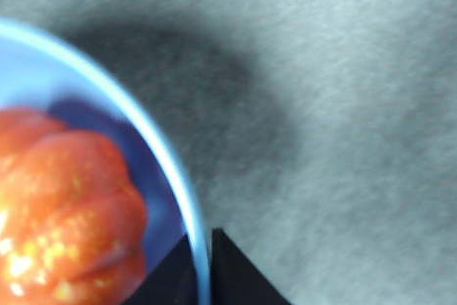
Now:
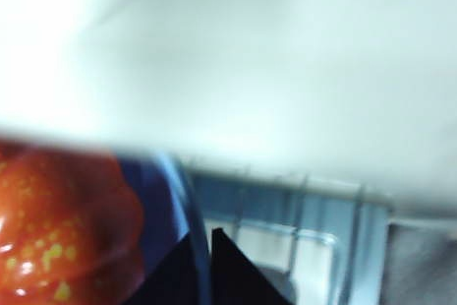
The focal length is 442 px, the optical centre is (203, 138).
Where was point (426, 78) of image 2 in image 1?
out of view
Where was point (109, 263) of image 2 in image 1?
on the gripper
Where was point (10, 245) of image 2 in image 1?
moved
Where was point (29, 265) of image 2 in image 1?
moved
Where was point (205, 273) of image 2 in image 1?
on the gripper
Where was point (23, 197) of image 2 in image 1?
moved
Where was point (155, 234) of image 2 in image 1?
moved
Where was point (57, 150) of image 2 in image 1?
moved
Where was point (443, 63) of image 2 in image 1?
out of view
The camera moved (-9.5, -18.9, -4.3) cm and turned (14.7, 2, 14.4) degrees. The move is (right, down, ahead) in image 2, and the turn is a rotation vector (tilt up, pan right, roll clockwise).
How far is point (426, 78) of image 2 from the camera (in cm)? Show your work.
In image 1: out of view, so can't triangulate
Estimated depth ≈ 23.0 cm
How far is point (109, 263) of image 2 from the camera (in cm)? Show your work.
In image 1: it moves with the camera, so can't triangulate
Estimated depth ≈ 10.3 cm
